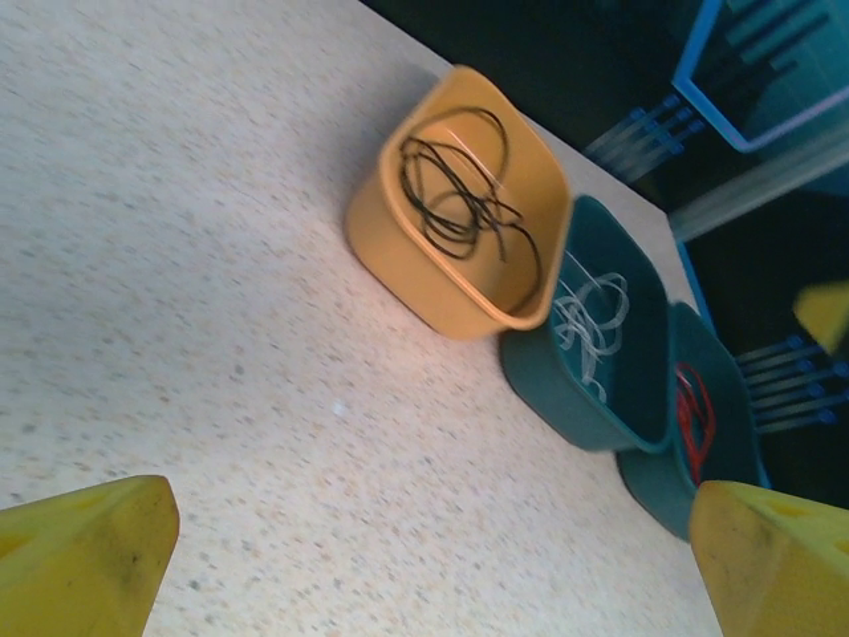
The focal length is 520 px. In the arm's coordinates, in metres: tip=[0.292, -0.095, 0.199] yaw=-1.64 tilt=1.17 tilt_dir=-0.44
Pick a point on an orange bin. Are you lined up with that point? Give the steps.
Orange bin: at (464, 297)
Going straight down, the gripper lands at: (141, 579)
Offset right in the picture ≈ 0.136 m
Offset up in the picture ≈ 0.171 m
Picture right, in the arm's axes = (cos(yaw), sin(yaw)) = (cos(-1.64), sin(-1.64)) = (-0.069, -0.998)
Picture up, in the arm's axes = (-sin(yaw), cos(yaw)) = (0.998, -0.069)
Move = offset right × picture right + offset up × picture up = 0.136 × (-0.069, -0.998) + 0.171 × (0.998, -0.069) = (0.161, -0.148) m
New position = tip + move = (0.292, -0.095) + (0.161, -0.148) = (0.453, -0.243) m
Length of the move = √(0.161² + (-0.148)²) = 0.219 m
Lined up (within 0.02 m)? 0.219 ≥ 0.02, so no
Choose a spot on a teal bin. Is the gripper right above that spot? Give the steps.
Teal bin: at (544, 372)
Going straight down, the gripper lands at: (141, 579)
Offset right in the picture ≈ 0.228 m
Offset up in the picture ≈ 0.151 m
Picture right, in the arm's axes = (cos(yaw), sin(yaw)) = (cos(-1.64), sin(-1.64)) = (-0.069, -0.998)
Picture up, in the arm's axes = (-sin(yaw), cos(yaw)) = (0.998, -0.069)
Move = offset right × picture right + offset up × picture up = 0.228 × (-0.069, -0.998) + 0.151 × (0.998, -0.069) = (0.135, -0.238) m
New position = tip + move = (0.292, -0.095) + (0.135, -0.238) = (0.427, -0.333) m
Length of the move = √(0.135² + (-0.238)²) = 0.274 m
Lined up (within 0.02 m)? 0.274 ≥ 0.02, so no
